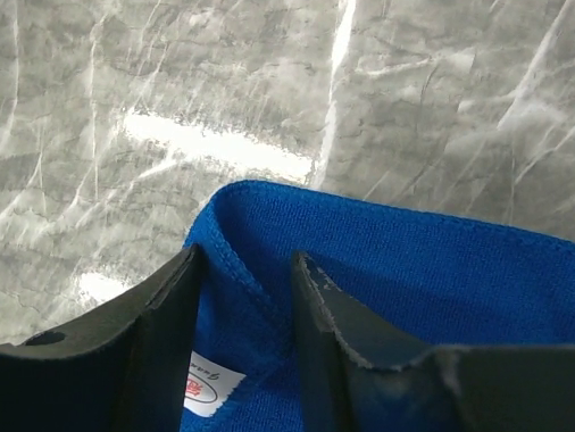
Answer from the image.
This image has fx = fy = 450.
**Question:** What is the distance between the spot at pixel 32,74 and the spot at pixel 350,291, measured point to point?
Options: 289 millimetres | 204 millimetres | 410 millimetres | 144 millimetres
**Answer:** 144 millimetres

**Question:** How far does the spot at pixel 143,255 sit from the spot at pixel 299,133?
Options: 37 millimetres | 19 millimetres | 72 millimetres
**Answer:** 72 millimetres

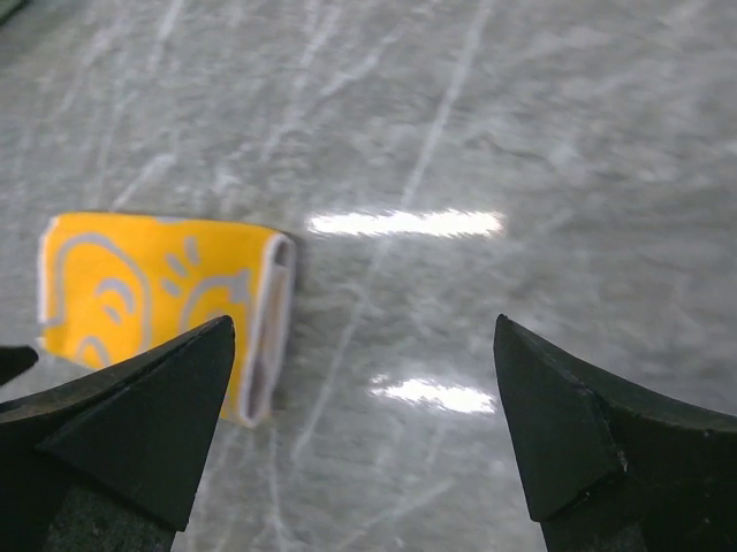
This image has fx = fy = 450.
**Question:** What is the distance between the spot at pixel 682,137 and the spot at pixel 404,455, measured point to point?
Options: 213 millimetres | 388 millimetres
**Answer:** 213 millimetres

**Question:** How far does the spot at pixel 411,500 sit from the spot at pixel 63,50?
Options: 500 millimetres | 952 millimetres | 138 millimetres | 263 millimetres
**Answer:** 500 millimetres

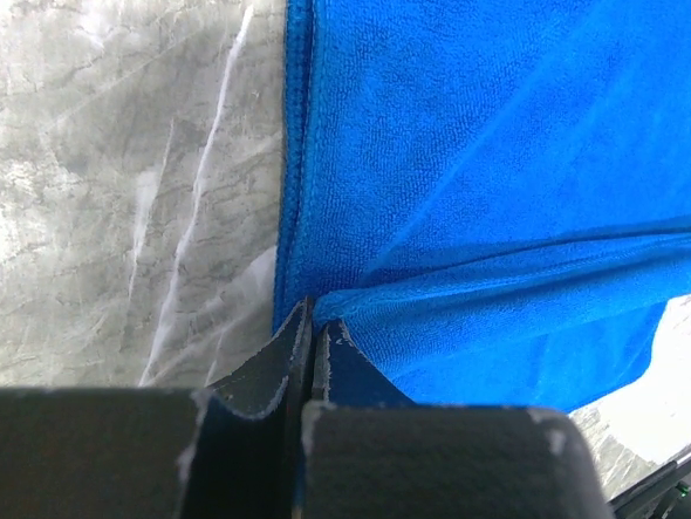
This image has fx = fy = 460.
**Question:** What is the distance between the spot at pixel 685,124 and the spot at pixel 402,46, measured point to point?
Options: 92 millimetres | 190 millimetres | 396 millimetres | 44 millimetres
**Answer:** 190 millimetres

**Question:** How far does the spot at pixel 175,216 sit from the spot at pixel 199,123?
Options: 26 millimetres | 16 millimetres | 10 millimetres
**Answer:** 26 millimetres

